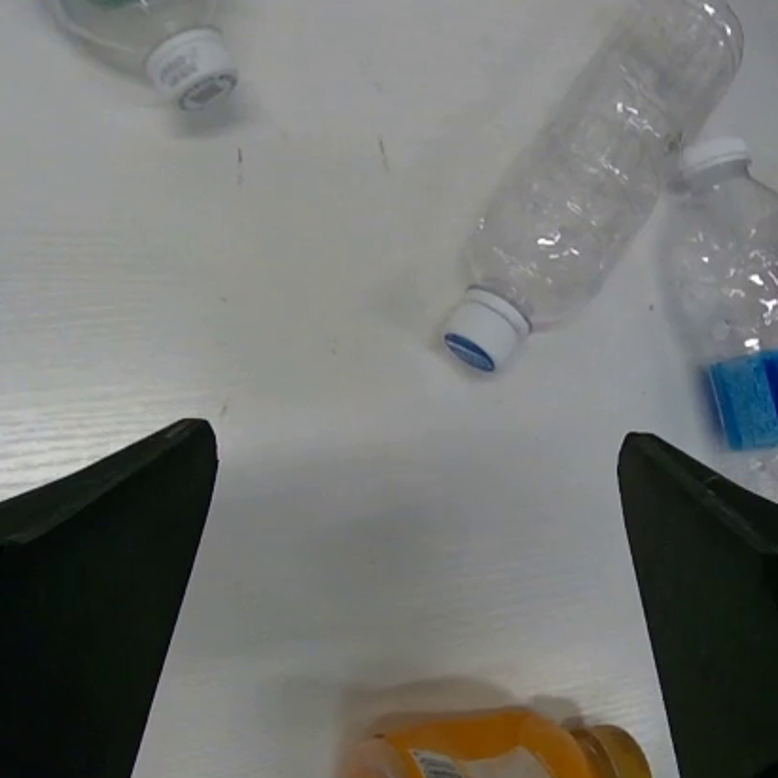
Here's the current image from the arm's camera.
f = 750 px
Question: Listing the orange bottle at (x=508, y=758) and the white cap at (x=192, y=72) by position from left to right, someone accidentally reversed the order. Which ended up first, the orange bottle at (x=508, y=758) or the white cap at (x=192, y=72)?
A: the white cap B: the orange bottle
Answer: B

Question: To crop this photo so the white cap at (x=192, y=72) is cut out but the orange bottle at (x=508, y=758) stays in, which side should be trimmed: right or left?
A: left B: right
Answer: A

